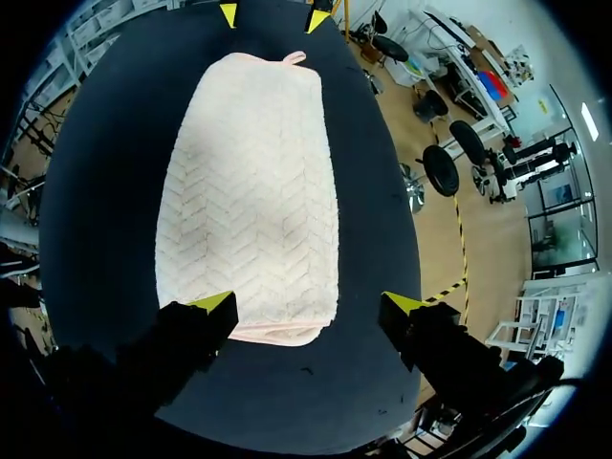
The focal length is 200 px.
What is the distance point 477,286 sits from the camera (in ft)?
4.403

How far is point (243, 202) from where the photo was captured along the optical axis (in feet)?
0.640

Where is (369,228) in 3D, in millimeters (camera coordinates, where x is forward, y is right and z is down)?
(262, 79, 1)

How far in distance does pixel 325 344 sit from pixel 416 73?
2.123 m

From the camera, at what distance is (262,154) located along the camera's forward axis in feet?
0.687

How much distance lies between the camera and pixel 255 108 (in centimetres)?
21.5

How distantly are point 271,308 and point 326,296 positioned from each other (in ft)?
0.192

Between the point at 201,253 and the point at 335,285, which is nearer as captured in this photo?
the point at 201,253

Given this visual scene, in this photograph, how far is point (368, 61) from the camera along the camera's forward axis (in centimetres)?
139.8

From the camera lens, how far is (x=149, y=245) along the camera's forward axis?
182 millimetres

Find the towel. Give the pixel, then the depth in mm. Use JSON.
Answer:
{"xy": [250, 202], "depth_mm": 197}

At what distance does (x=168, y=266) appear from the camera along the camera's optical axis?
0.161 m

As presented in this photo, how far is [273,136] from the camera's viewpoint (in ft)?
0.712

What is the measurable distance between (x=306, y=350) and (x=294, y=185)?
0.645ft

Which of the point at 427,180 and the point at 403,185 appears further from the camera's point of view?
the point at 427,180

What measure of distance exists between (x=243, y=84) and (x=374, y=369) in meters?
0.444

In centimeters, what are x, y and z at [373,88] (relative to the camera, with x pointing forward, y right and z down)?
(131.9, 51.8, -114.3)

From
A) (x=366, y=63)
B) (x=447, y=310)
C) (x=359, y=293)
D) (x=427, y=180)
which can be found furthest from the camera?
(x=366, y=63)
